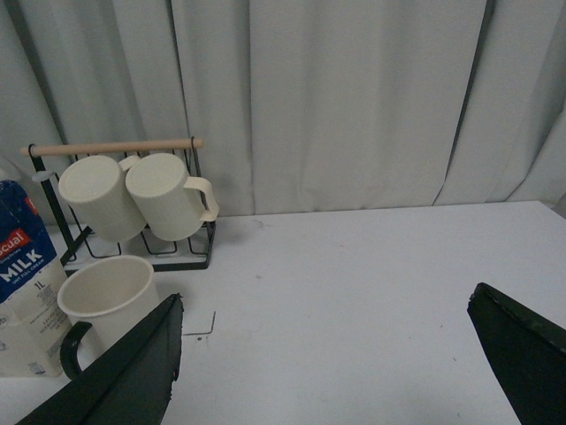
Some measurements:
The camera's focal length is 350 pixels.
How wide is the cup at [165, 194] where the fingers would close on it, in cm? 8.5
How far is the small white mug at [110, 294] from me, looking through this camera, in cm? 41.8
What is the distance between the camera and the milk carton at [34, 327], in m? 0.342
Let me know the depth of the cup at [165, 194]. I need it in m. 0.420
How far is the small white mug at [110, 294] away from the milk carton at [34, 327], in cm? 8.7
